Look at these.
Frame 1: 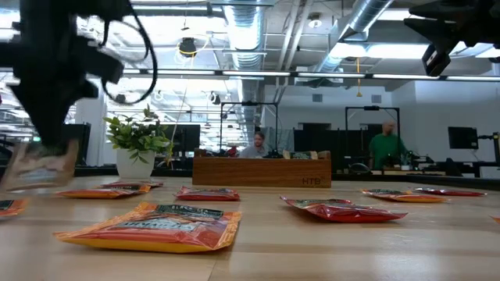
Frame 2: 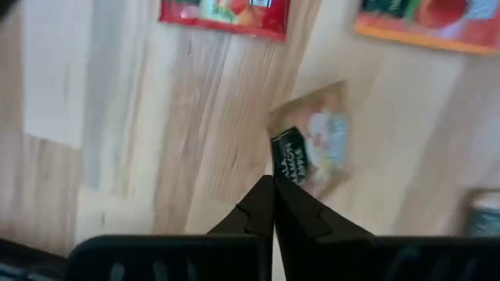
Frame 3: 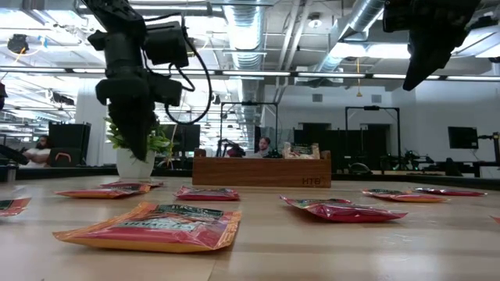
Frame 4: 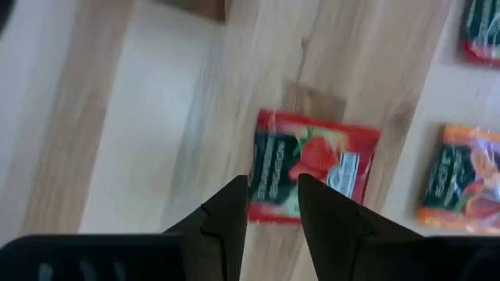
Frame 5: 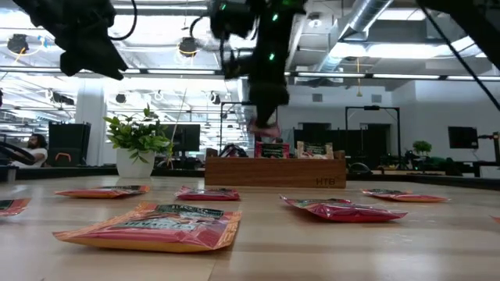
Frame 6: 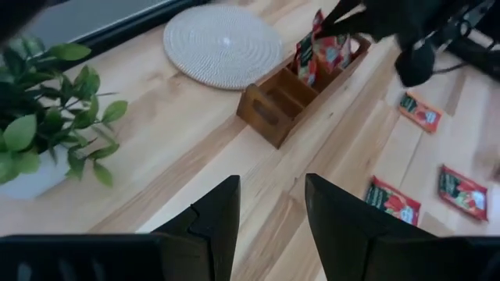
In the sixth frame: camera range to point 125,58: 362 mm
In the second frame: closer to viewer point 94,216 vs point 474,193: point 474,193
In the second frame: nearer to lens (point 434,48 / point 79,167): point 434,48
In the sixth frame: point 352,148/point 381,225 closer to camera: point 381,225
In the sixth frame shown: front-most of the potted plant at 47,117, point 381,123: the potted plant at 47,117
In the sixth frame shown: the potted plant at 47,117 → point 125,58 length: 189 mm
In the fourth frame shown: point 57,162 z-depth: 140 mm
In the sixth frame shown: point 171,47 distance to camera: 383 mm
